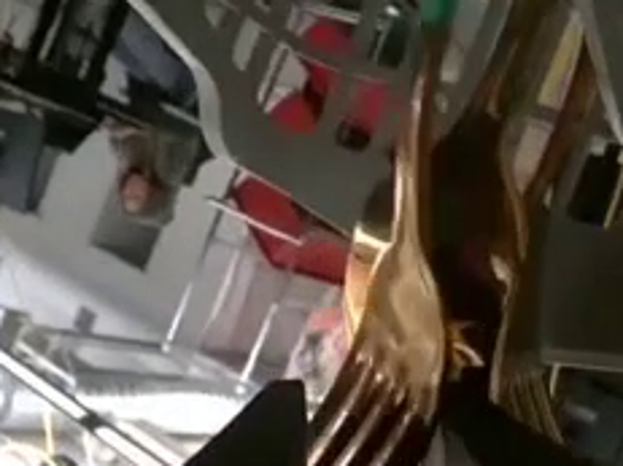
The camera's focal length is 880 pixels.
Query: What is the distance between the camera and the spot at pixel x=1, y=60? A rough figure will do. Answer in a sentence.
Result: The estimated depth of the spot at pixel x=1, y=60 from the camera is 375 cm.
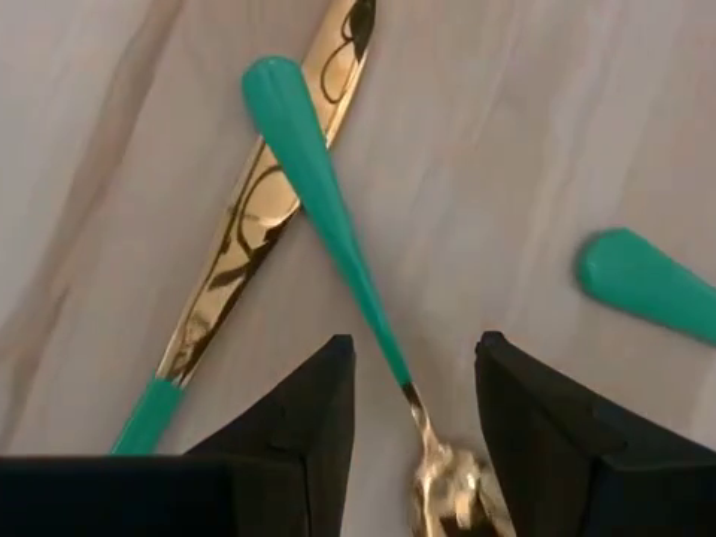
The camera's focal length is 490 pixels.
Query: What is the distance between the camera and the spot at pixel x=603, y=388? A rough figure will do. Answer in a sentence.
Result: The estimated depth of the spot at pixel x=603, y=388 from the camera is 14 cm.
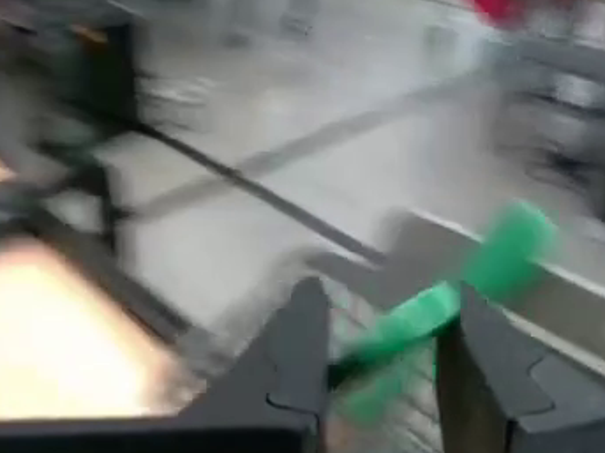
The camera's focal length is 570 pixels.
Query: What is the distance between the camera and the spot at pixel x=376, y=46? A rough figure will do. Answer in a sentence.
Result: The estimated depth of the spot at pixel x=376, y=46 from the camera is 350 cm.
